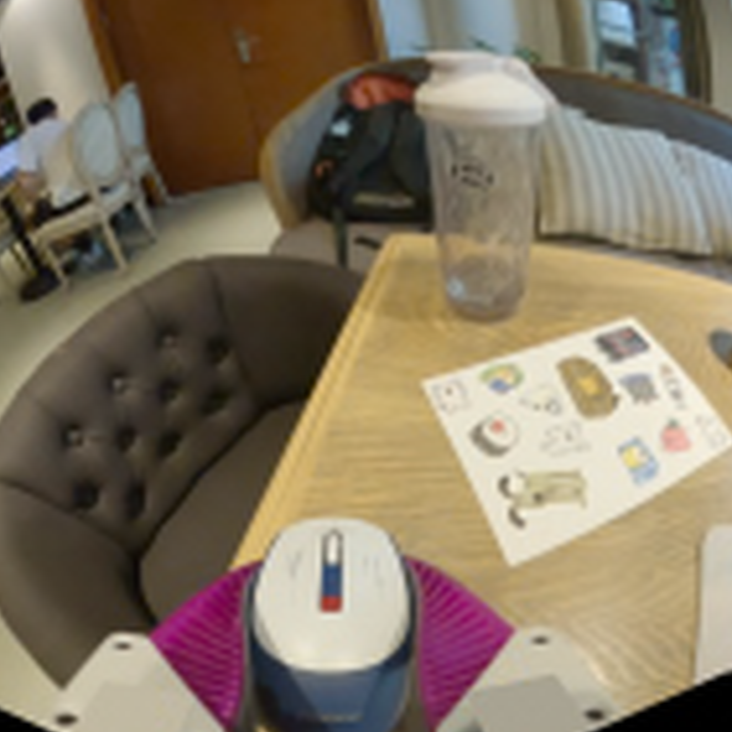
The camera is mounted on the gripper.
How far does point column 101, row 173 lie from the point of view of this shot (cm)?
It's roughly 200.2 cm from the lens.
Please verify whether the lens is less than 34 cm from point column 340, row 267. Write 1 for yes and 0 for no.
0
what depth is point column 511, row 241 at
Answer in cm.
Maybe 32.9 cm.
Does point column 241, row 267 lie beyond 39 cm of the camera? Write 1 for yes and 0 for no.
1
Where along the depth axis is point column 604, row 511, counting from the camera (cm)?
The camera is 24.5 cm from point column 604, row 511.
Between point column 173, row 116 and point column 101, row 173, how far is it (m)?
That's roughly 1.026 m.
